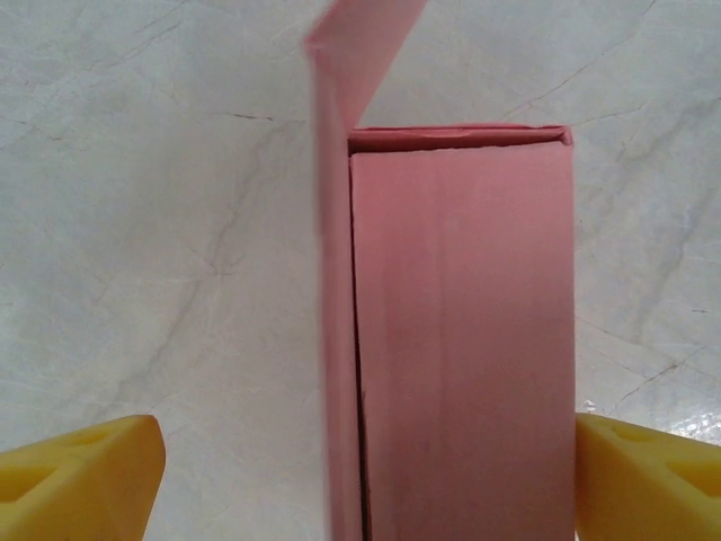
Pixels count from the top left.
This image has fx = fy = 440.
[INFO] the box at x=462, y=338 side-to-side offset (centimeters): right: 2
